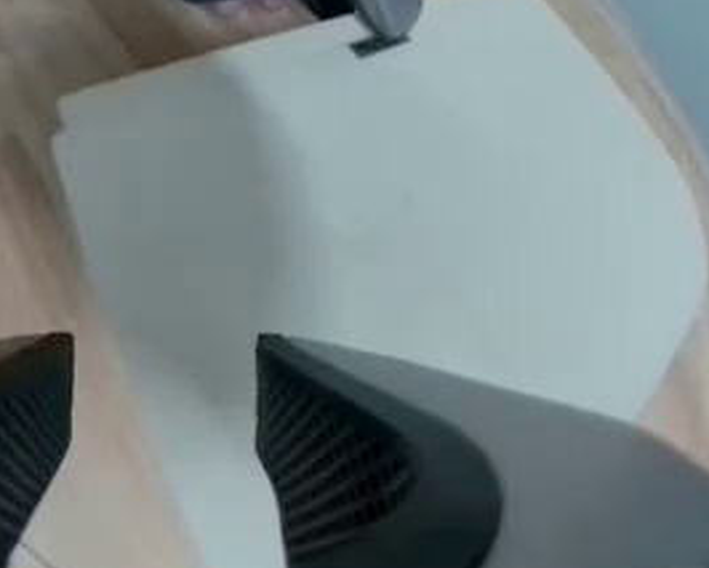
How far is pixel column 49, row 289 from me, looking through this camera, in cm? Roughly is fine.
15 cm

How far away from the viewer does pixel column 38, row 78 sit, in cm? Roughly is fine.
15 cm

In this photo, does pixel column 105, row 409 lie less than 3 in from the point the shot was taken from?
no

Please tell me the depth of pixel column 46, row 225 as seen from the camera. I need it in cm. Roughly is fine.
15 cm

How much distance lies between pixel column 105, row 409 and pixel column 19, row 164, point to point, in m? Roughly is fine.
0.13 m

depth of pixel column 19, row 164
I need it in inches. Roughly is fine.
6 in

